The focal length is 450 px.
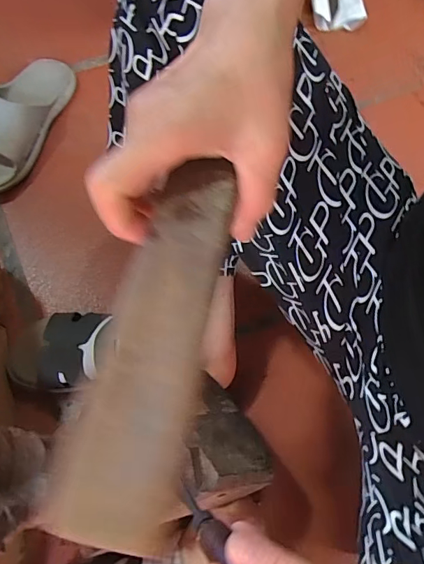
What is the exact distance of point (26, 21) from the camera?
0.718 m

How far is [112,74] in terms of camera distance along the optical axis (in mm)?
437

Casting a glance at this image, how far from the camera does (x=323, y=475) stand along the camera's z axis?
53.4 centimetres

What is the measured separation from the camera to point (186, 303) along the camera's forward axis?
0.186 m

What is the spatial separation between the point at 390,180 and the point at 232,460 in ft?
0.872

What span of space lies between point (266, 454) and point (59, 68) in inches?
24.92

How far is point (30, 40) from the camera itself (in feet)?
2.349

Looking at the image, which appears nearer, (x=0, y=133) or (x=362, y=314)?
(x=362, y=314)

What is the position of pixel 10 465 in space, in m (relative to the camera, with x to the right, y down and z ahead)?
(-0.123, 0.111, 0.271)

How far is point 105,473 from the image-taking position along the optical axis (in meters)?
0.151

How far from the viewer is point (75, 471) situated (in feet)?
0.497

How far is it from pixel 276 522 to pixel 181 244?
0.410 m

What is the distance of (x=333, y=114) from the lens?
36.7 centimetres

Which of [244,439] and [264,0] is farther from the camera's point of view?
[244,439]

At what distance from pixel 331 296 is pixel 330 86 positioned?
6.82 inches

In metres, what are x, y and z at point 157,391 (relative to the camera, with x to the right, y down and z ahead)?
(-0.020, 0.041, 0.168)

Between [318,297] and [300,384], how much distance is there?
0.751 feet

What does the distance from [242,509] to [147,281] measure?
0.322 metres

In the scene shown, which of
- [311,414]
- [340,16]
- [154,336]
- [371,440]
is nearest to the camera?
[154,336]

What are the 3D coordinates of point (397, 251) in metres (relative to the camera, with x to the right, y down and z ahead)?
(0.142, -0.024, 0.351)

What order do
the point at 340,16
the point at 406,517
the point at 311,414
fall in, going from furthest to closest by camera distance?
the point at 340,16 → the point at 311,414 → the point at 406,517

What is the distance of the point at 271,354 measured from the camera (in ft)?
1.894

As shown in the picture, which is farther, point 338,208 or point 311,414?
point 311,414
